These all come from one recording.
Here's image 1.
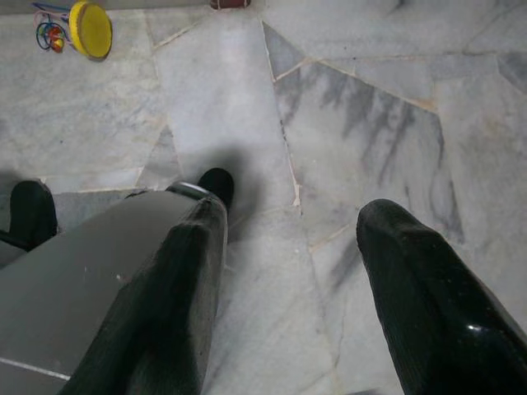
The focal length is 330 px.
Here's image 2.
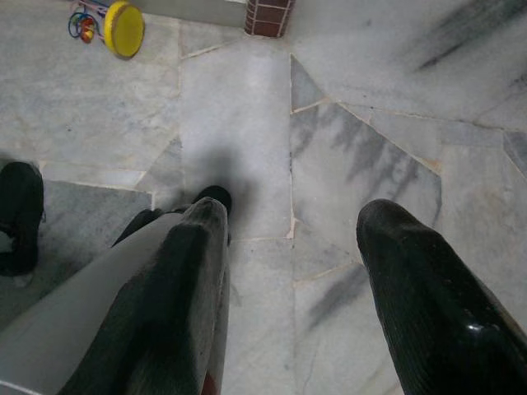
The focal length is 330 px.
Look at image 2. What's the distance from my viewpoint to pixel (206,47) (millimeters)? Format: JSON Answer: {"estimate_mm": 623}
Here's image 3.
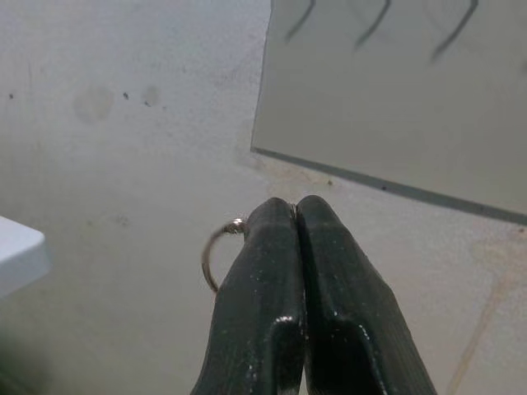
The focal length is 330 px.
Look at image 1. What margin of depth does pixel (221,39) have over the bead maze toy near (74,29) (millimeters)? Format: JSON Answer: {"estimate_mm": 98}
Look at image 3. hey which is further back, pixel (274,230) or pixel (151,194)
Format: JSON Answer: {"estimate": "pixel (151,194)"}
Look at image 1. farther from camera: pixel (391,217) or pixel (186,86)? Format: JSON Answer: {"estimate": "pixel (186,86)"}
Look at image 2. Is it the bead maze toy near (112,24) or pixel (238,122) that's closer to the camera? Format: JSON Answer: {"estimate": "bead maze toy near (112,24)"}
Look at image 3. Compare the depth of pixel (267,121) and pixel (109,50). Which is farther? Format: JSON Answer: {"estimate": "pixel (109,50)"}
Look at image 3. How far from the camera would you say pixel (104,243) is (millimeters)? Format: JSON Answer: {"estimate_mm": 536}
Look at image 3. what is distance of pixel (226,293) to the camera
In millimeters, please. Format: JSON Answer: {"estimate_mm": 63}
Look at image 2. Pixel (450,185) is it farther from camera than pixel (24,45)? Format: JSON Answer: {"estimate": true}
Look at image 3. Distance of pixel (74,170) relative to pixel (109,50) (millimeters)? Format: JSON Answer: {"estimate_mm": 199}
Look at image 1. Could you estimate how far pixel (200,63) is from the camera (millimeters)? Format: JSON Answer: {"estimate_mm": 621}
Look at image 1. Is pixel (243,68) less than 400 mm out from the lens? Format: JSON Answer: {"estimate": false}
